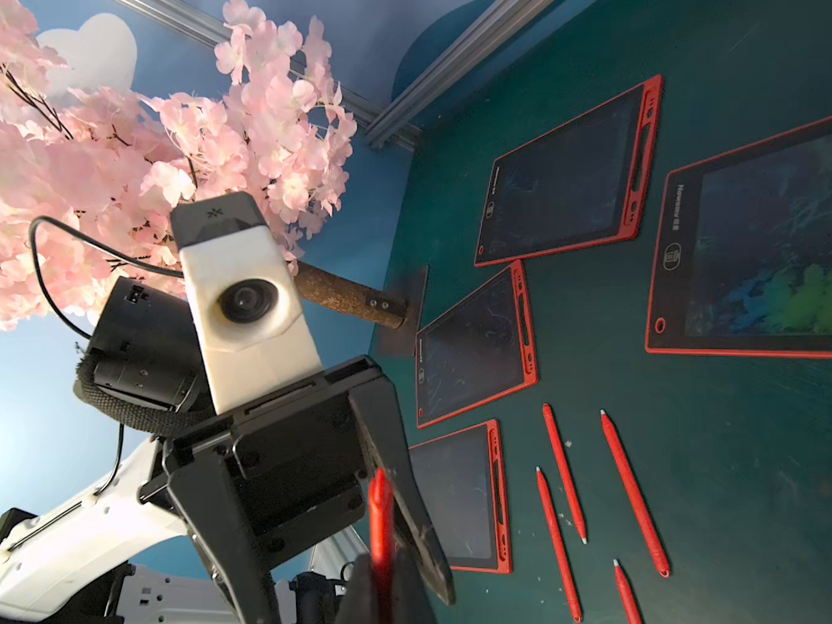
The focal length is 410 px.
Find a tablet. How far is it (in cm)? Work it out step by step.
Pixel: (812, 252)
Endpoints: (806, 126), (806, 357)
Apparent size = 357 - 126 = 231 px
Real size ~ 14.4 cm
Distance = focal length * real size / apparent size = 410 * 14.4 / 231 = 25.6 cm
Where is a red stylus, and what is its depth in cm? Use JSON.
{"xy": [606, 421], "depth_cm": 34.8}
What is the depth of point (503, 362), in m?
0.47
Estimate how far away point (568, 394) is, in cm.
39.0
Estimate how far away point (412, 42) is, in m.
0.65
